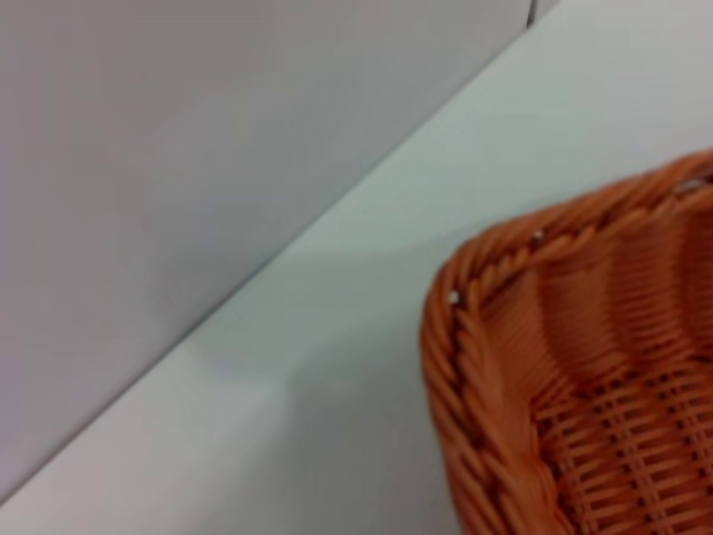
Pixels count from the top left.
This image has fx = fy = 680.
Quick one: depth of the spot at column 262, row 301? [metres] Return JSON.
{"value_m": 0.302}
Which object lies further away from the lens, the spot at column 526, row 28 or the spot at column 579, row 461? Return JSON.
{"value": "spot at column 526, row 28"}
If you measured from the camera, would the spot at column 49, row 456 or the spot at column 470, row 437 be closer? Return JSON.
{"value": "spot at column 470, row 437"}
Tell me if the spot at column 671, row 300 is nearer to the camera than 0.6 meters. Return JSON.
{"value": true}
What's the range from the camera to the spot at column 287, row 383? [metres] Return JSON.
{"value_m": 0.290}
